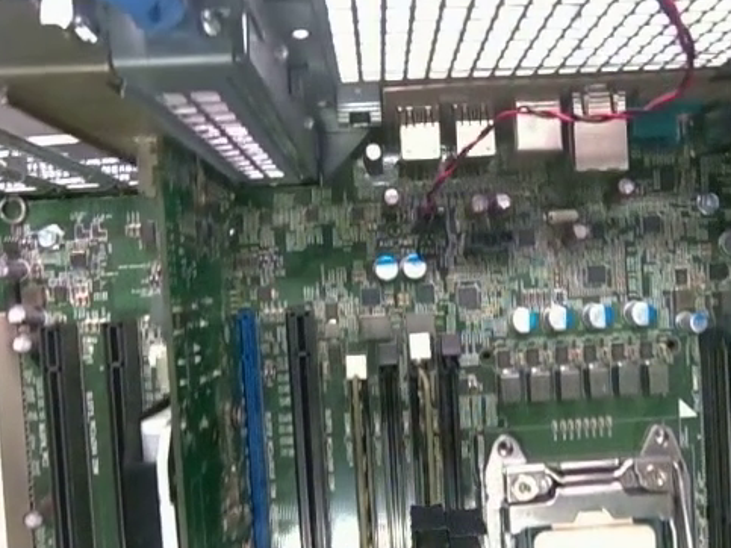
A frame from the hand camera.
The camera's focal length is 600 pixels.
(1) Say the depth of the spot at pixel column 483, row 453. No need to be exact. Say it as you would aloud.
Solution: Two hundred five millimetres
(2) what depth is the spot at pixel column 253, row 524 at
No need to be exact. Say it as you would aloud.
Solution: One hundred ninety-five millimetres
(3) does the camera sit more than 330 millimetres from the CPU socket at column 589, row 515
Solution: No
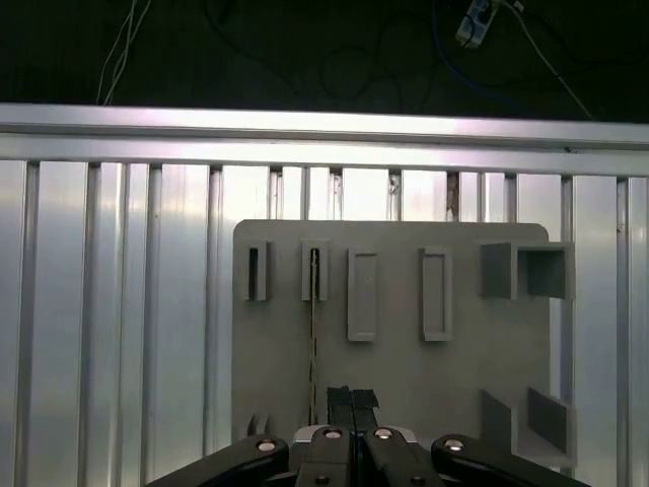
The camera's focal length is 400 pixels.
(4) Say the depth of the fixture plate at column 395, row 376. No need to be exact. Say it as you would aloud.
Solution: Two hundred fifty-eight millimetres
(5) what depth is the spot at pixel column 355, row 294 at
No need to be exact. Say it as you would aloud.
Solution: Two hundred fifty millimetres
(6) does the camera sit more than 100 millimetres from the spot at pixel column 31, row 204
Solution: Yes
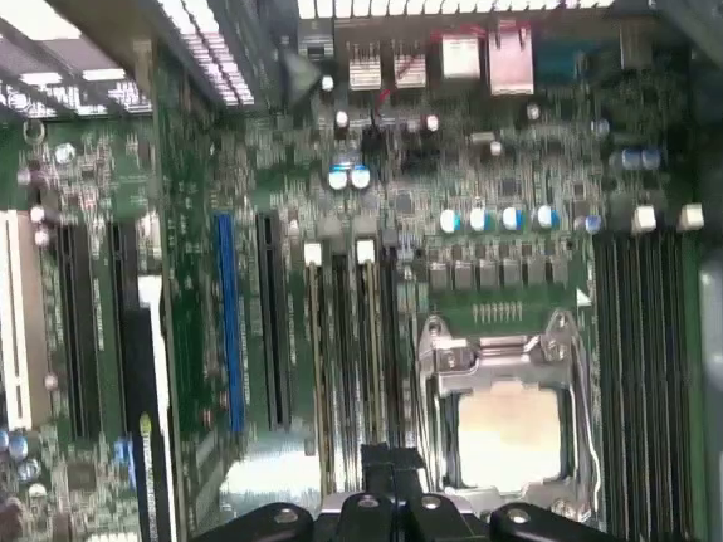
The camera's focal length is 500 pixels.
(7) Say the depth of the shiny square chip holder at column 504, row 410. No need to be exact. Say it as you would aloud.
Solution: Two hundred nine millimetres
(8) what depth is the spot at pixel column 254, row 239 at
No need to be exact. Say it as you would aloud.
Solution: Two hundred twelve millimetres
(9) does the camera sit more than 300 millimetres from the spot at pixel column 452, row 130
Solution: No
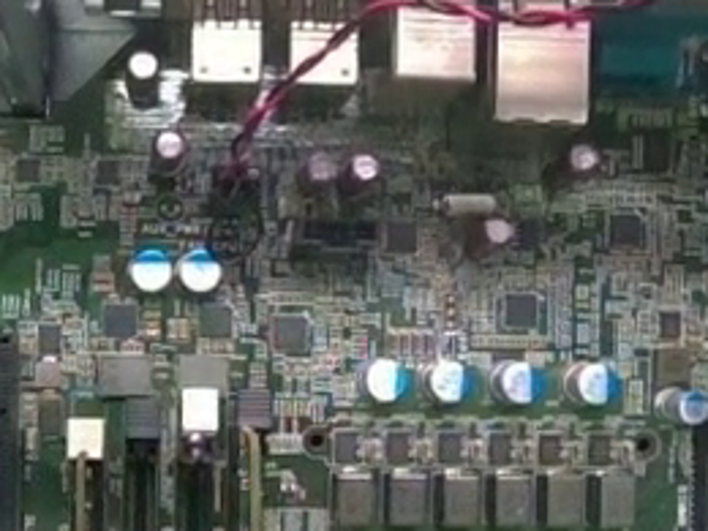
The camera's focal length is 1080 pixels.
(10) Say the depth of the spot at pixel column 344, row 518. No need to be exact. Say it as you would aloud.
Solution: Two hundred ten millimetres
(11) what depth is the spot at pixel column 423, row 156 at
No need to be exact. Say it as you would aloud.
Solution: Two hundred twenty-two millimetres
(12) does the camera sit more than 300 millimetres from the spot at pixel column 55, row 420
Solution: No
